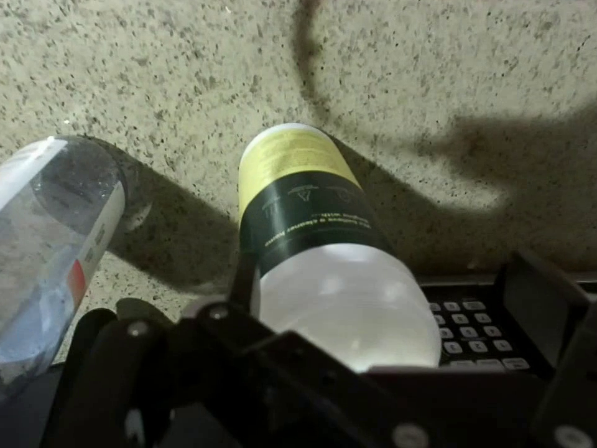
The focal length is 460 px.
- Which object lies further away from the lens, the point at x=513, y=163 or the yellow container seen at x=306, y=214? Reply in plain English.
- Depth comparison of the point at x=513, y=163 and the yellow container seen at x=306, y=214: the farther is the point at x=513, y=163.
- the depth at the point at x=127, y=273? Reply in plain English.
- The distance between the lens and the point at x=127, y=273 is 39.5 centimeters.
- How far from the yellow container seen at x=306, y=214 is the point at x=494, y=163? Reply in plain English.
- The straight-line distance between the point at x=494, y=163 and the yellow container seen at x=306, y=214 is 24.7 centimeters.
- Can you tell how far the point at x=46, y=331 is from the camera? Reply in plain English.
- The camera's distance to the point at x=46, y=331 comes out to 20.8 centimeters.
